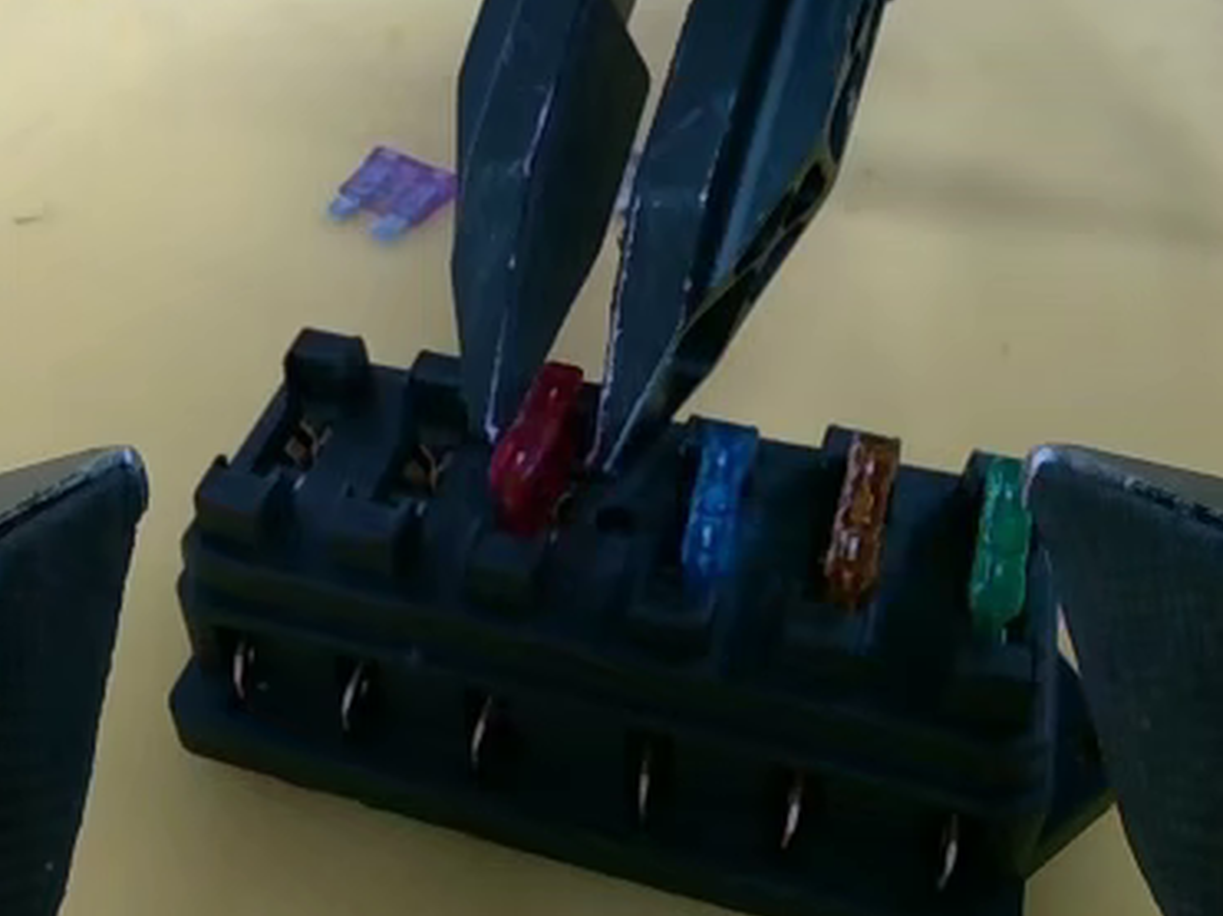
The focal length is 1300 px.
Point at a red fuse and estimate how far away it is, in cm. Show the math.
Pixel: (542, 443)
Edges: (511, 532), (566, 367)
Span in pixels = sqrt((566 - 511)^2 + (532 - 367)^2) = 174 px
Actual span: about 2.0 cm
Depth = focal length * actual span / span in pixels = 1300 * 2.0 / 174 = 14.9 cm
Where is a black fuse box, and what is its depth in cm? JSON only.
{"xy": [753, 746], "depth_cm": 12.9}
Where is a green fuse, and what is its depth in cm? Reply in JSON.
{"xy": [997, 532], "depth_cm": 12.7}
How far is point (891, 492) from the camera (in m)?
0.137
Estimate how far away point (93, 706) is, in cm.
9.2
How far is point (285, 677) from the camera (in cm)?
15.1
